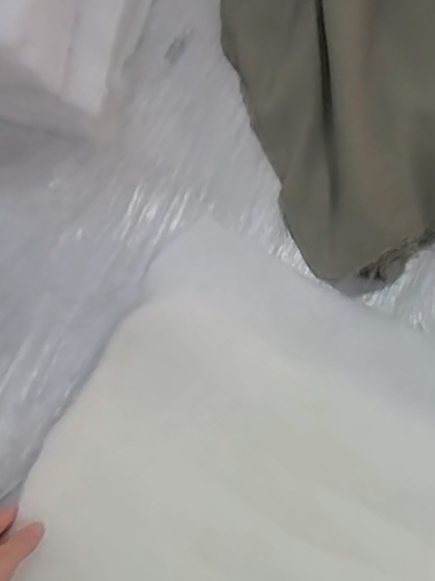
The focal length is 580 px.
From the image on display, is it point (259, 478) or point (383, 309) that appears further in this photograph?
point (383, 309)

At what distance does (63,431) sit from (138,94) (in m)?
0.456

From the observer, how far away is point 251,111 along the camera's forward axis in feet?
2.718

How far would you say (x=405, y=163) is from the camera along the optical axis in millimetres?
716

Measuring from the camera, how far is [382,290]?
2.364ft

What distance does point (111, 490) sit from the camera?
0.597m

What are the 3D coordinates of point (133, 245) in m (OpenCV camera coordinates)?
(-0.103, -0.050, 0.760)

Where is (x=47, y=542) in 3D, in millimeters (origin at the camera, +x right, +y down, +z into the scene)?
(-173, 257, 569)

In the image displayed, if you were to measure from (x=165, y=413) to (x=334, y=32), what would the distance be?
0.547 metres

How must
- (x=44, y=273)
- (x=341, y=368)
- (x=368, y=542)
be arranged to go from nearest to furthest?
(x=368, y=542)
(x=341, y=368)
(x=44, y=273)

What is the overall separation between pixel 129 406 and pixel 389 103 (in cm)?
49.5

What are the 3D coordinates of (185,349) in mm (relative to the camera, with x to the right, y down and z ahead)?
(-35, 68, 651)

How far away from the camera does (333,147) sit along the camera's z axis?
765 millimetres

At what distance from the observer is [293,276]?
73.2 centimetres

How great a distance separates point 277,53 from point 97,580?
2.279ft

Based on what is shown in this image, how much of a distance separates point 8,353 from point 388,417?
1.505ft

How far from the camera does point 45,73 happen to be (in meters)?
0.712

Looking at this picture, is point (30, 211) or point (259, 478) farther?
point (30, 211)

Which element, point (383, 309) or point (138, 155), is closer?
point (383, 309)

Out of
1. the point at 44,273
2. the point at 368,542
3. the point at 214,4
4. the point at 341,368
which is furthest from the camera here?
the point at 214,4

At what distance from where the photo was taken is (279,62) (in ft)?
2.728

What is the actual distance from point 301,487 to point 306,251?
30.3cm

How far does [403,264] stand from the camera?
73.2 centimetres
